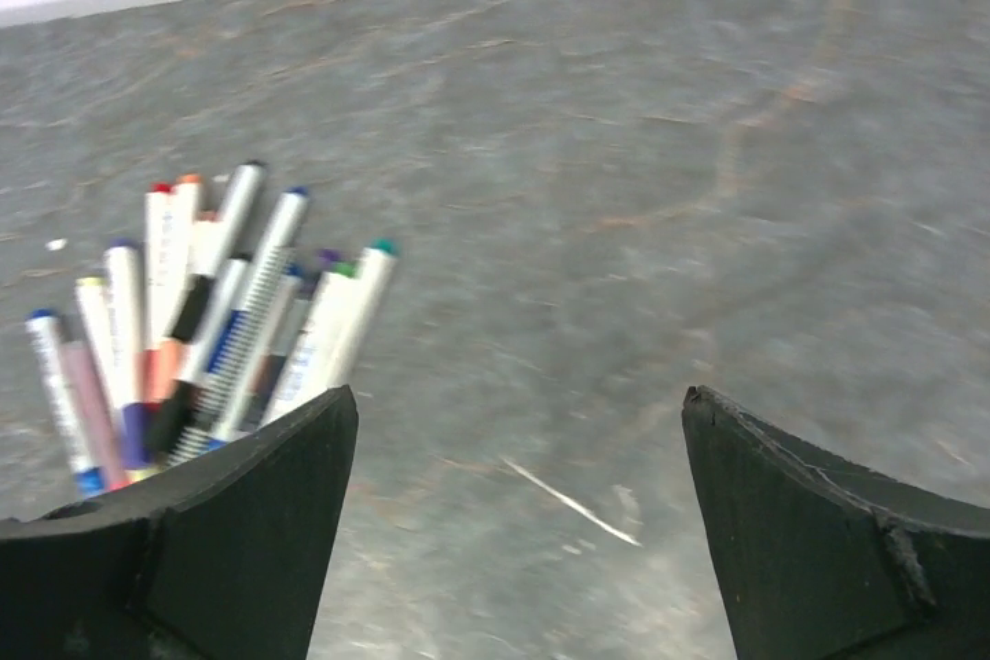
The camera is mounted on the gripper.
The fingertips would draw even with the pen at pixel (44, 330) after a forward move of 4 inches.
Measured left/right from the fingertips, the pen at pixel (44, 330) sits 10 inches to the left.
